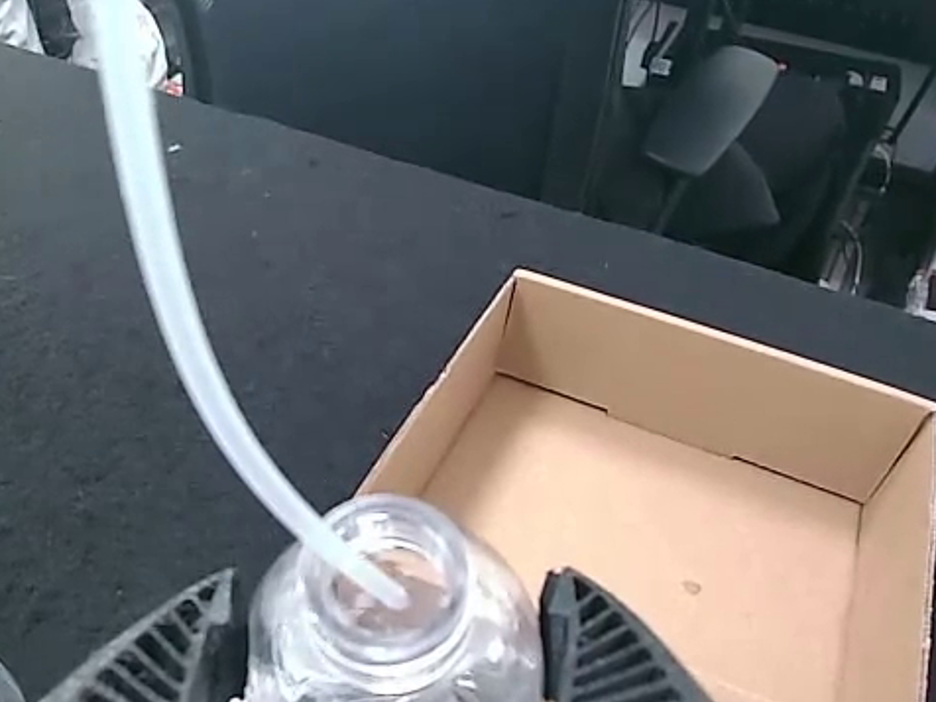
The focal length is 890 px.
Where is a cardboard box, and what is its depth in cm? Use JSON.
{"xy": [738, 484], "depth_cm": 35.1}
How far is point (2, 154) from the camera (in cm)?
51.6
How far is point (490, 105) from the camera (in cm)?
78.8
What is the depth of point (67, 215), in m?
0.473
